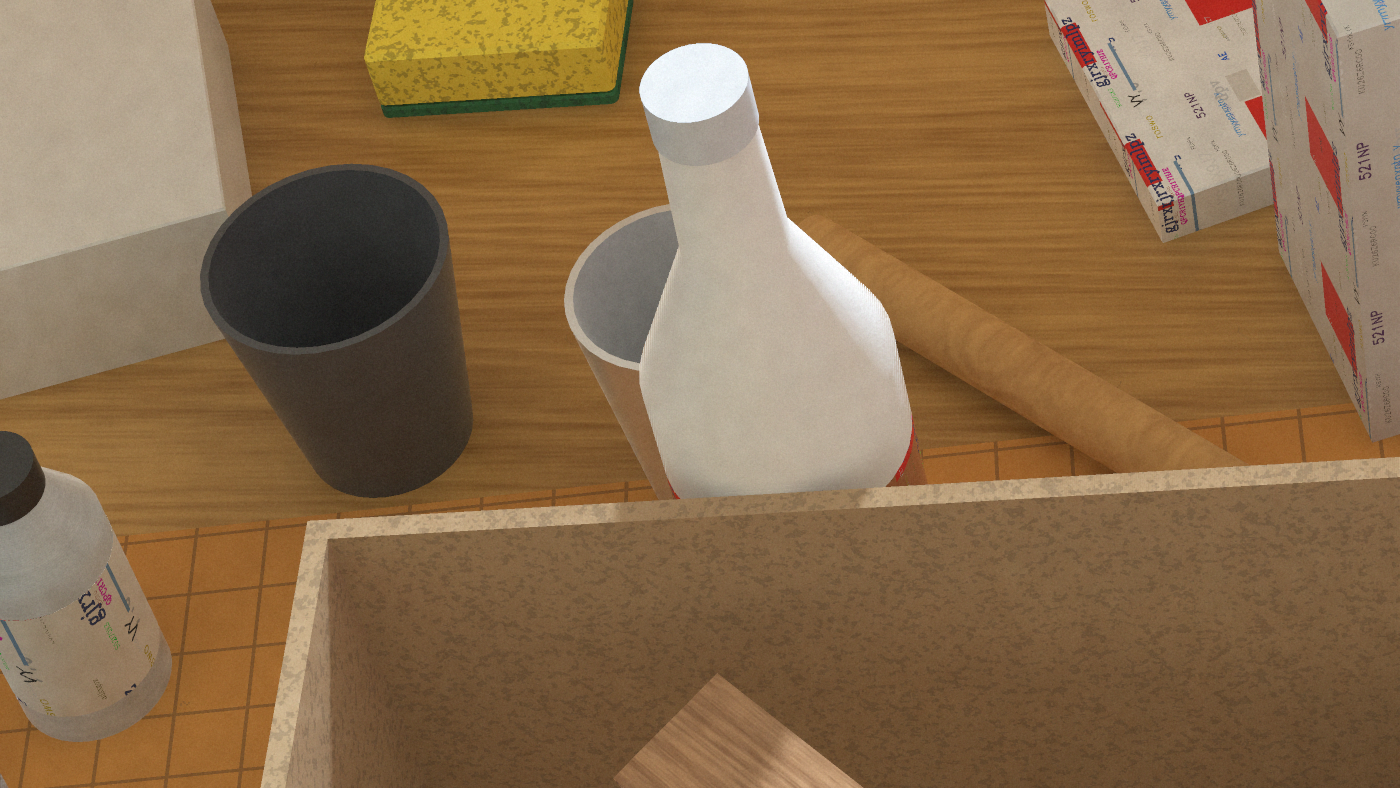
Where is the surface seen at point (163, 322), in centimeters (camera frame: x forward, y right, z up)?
(143.5, -19.7, 2.6)

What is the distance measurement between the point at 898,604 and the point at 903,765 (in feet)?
0.27

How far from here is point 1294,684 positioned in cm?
116.9

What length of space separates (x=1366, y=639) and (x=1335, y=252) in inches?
6.89

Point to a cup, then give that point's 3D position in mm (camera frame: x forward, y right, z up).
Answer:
[339, 287], at (1392, -129, 38)

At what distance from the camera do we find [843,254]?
1383 mm

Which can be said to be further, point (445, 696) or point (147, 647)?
point (147, 647)

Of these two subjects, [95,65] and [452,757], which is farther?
[95,65]

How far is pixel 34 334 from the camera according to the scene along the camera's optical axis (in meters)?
1.43

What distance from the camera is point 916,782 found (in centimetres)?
122.3

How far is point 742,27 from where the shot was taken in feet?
4.94

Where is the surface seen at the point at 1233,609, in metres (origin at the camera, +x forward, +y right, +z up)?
(1.143, 0.156, -0.063)

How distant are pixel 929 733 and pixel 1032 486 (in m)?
0.12

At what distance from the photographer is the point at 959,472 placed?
52.82 inches

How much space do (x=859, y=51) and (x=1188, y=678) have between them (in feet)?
1.28

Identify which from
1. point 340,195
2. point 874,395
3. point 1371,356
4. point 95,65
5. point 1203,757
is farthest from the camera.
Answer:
point 95,65

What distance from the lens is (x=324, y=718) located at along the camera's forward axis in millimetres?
1134

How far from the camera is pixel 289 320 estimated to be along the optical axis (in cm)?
138.7
